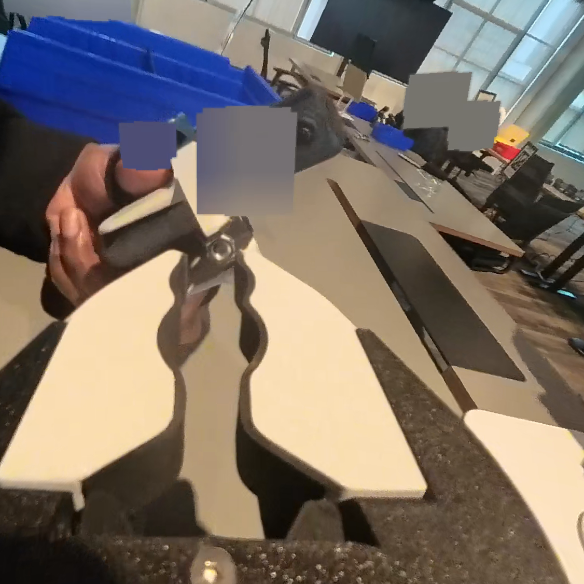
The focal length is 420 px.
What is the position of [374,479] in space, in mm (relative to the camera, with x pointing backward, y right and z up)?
(-67, 11, -28)

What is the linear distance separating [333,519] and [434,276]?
0.535m

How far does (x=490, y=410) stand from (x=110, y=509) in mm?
386

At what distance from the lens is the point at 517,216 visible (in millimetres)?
3002

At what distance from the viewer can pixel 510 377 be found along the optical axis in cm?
44.9

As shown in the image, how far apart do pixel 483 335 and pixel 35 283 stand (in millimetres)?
444

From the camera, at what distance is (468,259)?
302.4cm

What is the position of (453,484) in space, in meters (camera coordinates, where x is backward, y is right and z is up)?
(-0.069, 0.023, -0.029)

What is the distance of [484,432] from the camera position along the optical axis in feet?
1.168

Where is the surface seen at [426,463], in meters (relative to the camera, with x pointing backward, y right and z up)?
(-0.071, 0.020, -0.027)

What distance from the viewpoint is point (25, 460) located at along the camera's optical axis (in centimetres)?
5.8

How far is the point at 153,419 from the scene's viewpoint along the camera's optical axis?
0.068 m

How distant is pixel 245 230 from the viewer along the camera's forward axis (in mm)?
164

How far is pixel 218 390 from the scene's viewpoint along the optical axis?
262mm

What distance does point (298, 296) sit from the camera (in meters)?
0.105
